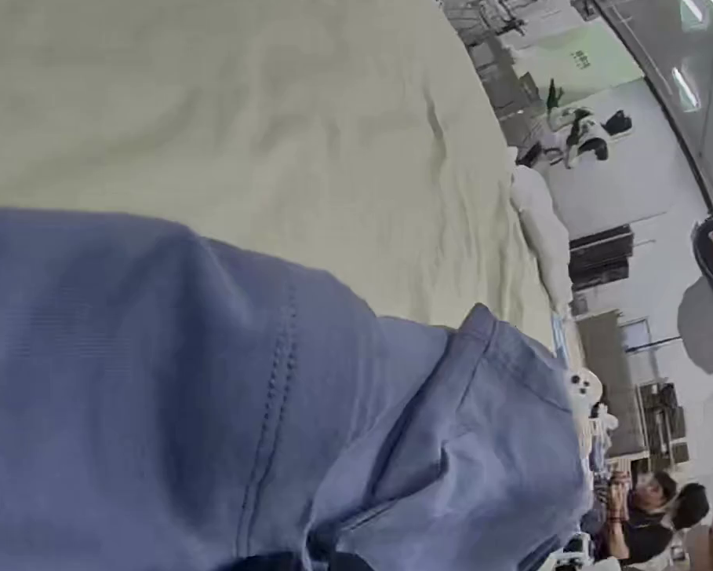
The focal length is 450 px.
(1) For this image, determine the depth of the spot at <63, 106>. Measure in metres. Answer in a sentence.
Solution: The estimated depth of the spot at <63, 106> from the camera is 0.093 metres.
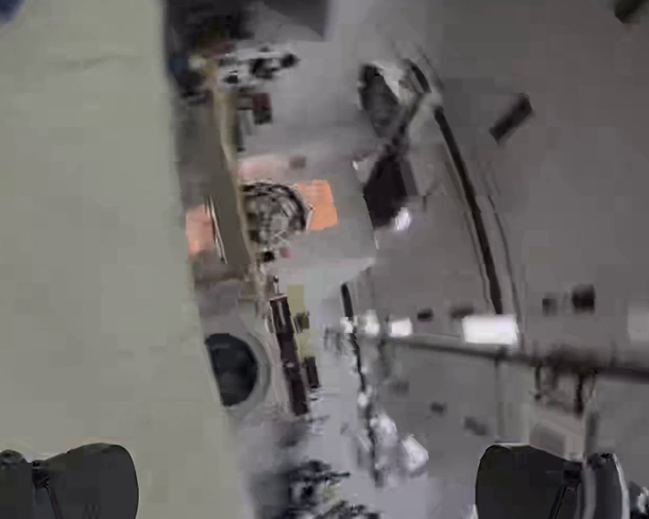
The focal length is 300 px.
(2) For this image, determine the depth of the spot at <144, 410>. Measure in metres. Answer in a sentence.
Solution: The estimated depth of the spot at <144, 410> from the camera is 0.350 metres.
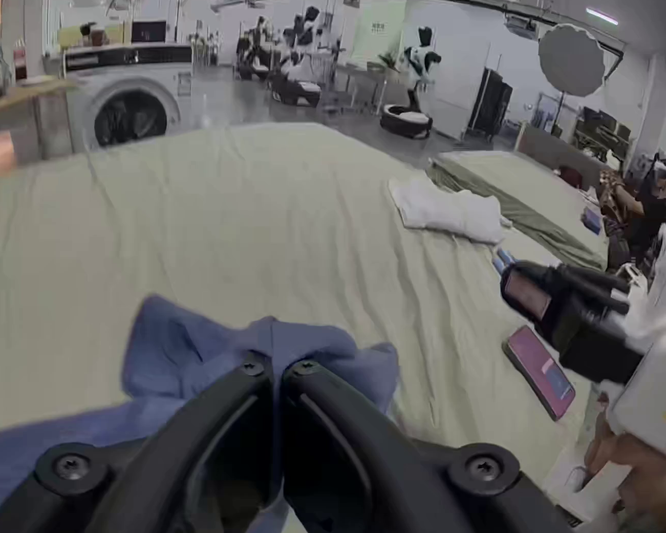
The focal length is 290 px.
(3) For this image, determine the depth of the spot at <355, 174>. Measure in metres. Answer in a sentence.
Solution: The estimated depth of the spot at <355, 174> from the camera is 0.735 metres.
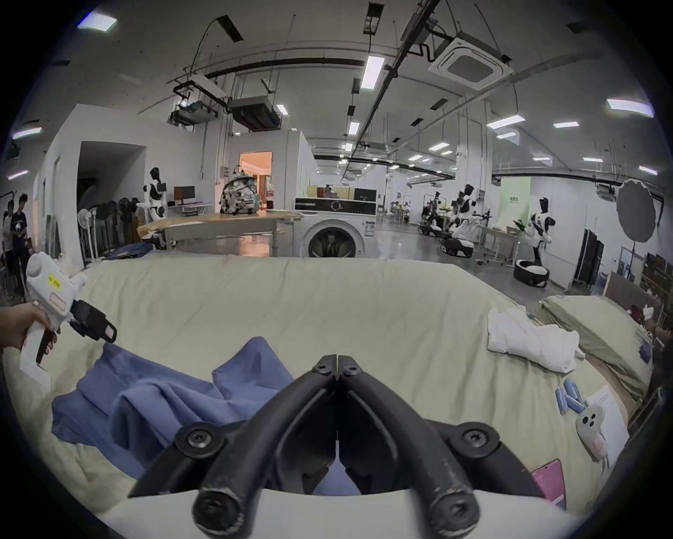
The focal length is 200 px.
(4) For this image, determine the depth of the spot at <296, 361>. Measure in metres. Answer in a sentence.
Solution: The estimated depth of the spot at <296, 361> from the camera is 0.323 metres.
